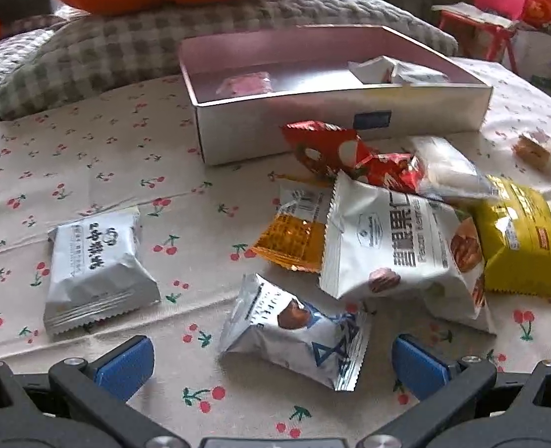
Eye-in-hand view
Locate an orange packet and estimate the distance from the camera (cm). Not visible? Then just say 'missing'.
(293, 232), 18.8 cm
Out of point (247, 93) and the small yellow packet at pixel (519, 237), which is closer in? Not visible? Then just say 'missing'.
the small yellow packet at pixel (519, 237)
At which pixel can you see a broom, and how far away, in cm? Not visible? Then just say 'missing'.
missing
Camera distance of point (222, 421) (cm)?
12.9 cm
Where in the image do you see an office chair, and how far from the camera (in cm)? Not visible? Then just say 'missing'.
missing
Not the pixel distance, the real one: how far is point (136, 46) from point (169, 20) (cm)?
5.3 cm
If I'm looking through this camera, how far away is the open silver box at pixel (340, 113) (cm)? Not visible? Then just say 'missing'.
24.9 cm
